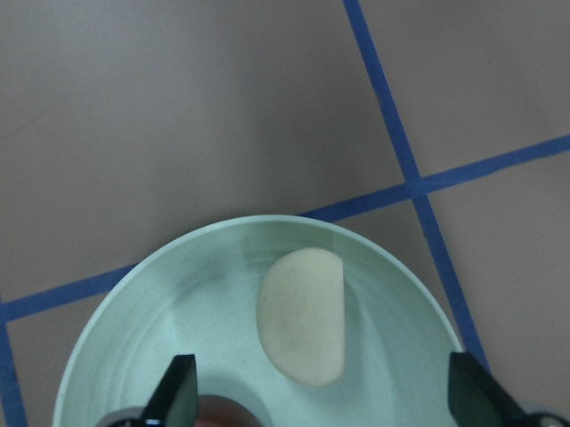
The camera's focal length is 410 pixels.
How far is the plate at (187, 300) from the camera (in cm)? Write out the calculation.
Real size ≈ 17.2 cm
Opposite edges: (89, 321), (447, 321)
Size in pixels = 447 - 89 = 358 px
Depth = focal length × real size / size in pixels = 410 × 17.2 / 358 = 19.7 cm
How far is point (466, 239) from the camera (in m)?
0.243
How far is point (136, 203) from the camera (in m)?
0.227
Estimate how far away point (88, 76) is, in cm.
23.4
